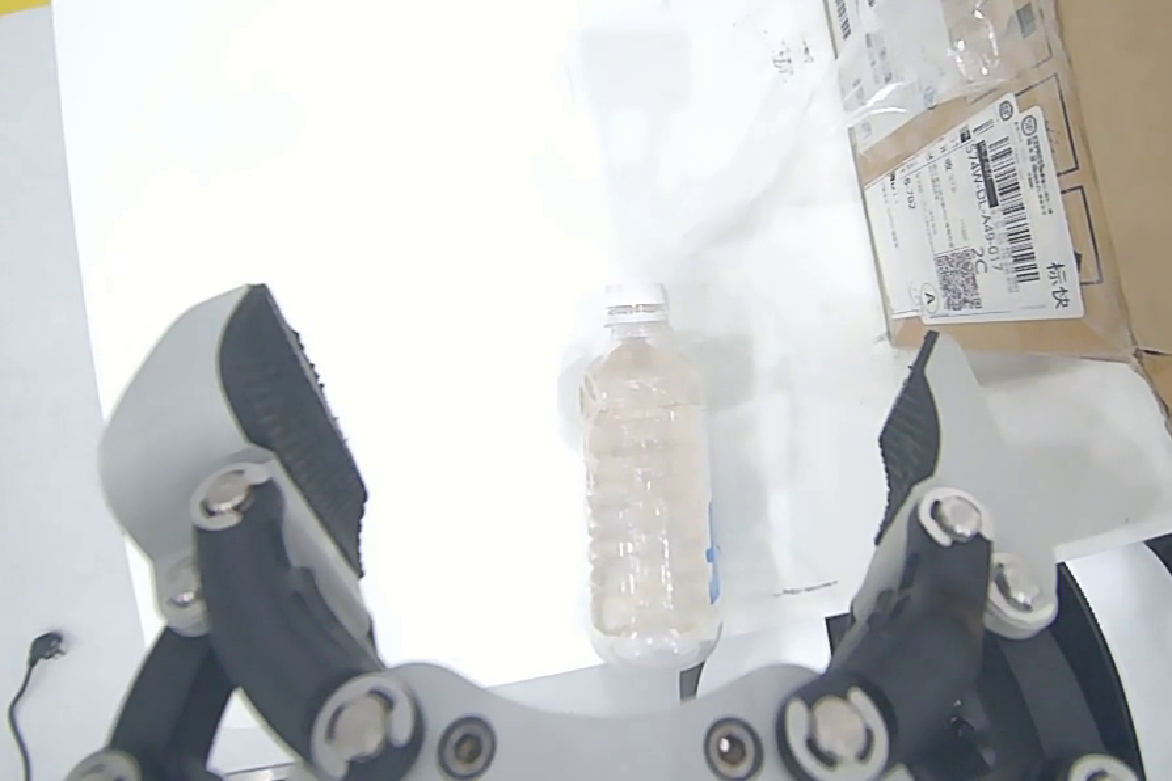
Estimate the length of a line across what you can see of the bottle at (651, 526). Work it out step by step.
Physical size ~ 17.5 cm
Opposite edges: (640, 285), (658, 666)
Apparent size = sqrt((658 - 640)**2 + (666 - 285)**2) = 381 px
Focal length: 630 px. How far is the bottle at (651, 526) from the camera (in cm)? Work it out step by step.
Distance = focal length * physical size / apparent size = 630 * 17.5 / 381 = 28.9 cm
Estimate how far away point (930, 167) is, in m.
0.279
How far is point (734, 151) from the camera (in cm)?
35.3
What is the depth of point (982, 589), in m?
0.078
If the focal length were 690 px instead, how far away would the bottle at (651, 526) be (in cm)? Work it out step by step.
Distance = focal length * physical size / apparent size = 690 * 17.5 / 381 = 31.7 cm
